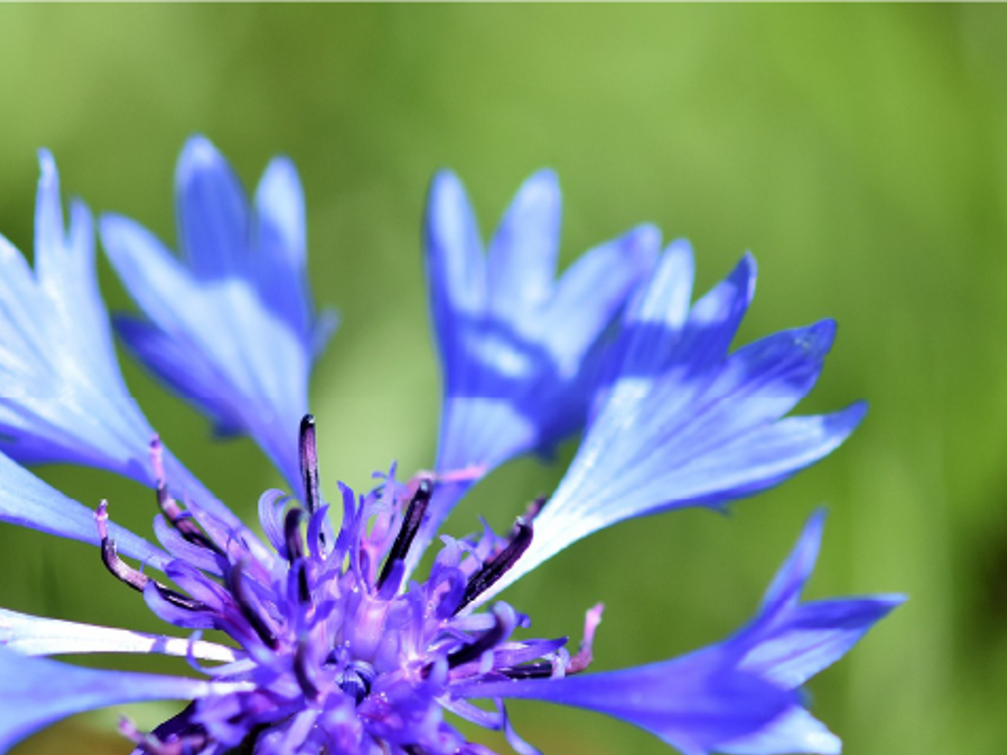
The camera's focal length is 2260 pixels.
What's the camera's distance to the blue flower at <314, 580>? Answer: 8.5 centimeters
Give me the range from the camera to the point at <694, 485>. Answer: 8.6 centimeters
How far into the scene is the dark center of flower at <335, 663>, counting from the camera? Answer: 8.3 centimeters
What's the camera's distance to the dark anther at <172, 504>? Answer: 8.4 centimeters
From this vantage point, how far off is the point at <652, 459>? Answer: 8.7 centimeters
Depth of the point at <284, 438> from the viewer? Answer: 9.5 centimeters
